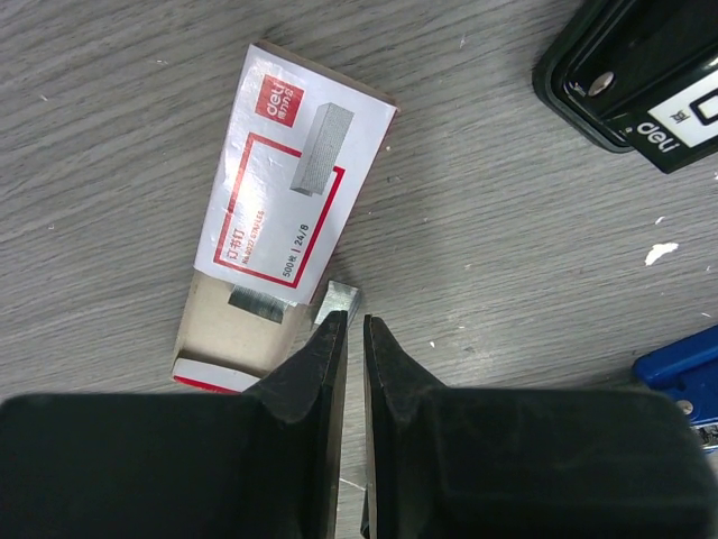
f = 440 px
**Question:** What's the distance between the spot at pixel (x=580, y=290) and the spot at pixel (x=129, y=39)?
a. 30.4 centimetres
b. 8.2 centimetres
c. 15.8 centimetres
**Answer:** c

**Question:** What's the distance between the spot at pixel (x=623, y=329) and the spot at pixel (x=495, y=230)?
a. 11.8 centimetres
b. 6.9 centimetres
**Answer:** b

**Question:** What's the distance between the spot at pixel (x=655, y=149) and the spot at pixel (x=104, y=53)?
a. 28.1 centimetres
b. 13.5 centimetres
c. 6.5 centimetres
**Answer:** b

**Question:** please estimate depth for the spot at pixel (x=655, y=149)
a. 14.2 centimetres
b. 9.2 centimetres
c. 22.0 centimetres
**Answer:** b

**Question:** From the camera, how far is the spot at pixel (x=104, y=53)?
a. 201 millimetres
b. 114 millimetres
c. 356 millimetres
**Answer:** b

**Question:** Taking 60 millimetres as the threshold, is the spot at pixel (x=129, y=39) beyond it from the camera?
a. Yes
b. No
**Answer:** a

